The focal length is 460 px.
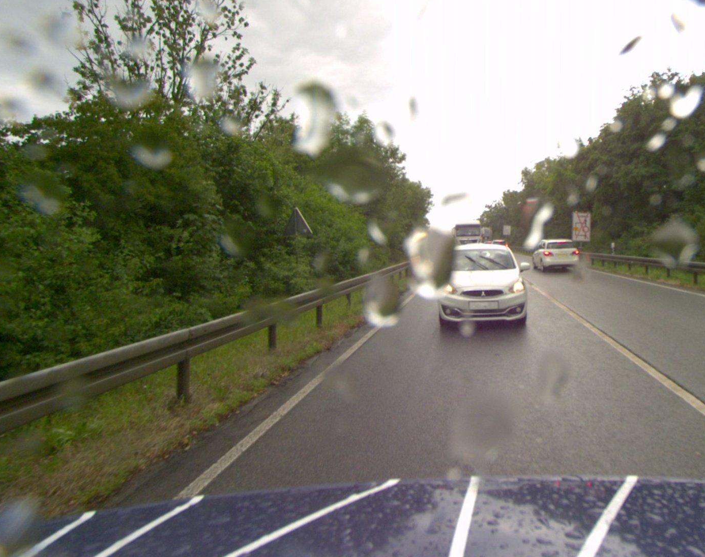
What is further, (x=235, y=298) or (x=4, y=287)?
(x=235, y=298)

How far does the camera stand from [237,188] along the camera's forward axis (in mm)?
12410

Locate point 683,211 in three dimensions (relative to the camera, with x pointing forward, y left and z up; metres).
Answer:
(20.08, -16.87, 3.31)

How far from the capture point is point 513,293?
859 cm

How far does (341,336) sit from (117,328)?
10.6ft

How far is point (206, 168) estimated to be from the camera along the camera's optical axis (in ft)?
38.7

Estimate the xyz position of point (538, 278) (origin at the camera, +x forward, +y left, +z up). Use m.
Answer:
(18.13, -7.83, -0.06)

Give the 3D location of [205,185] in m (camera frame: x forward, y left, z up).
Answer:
(11.15, 2.96, 2.05)

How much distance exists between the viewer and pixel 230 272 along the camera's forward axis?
11692mm

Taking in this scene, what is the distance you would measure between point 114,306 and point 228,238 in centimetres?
555

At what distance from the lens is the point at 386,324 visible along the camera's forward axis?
9.76 m

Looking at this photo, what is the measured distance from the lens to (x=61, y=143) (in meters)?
9.25

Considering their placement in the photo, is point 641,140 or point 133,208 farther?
point 641,140

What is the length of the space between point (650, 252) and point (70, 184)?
22629 millimetres

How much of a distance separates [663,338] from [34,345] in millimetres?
8017

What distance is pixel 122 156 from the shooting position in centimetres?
979

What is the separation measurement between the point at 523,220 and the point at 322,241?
185ft

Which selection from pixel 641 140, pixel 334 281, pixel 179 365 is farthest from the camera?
pixel 641 140

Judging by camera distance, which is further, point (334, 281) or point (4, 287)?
point (334, 281)

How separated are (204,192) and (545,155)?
6801 centimetres

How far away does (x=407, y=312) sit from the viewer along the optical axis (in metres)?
11.2

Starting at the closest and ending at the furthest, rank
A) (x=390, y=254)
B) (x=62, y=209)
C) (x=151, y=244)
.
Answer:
(x=62, y=209) → (x=151, y=244) → (x=390, y=254)

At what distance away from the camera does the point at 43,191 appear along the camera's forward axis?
8179 mm
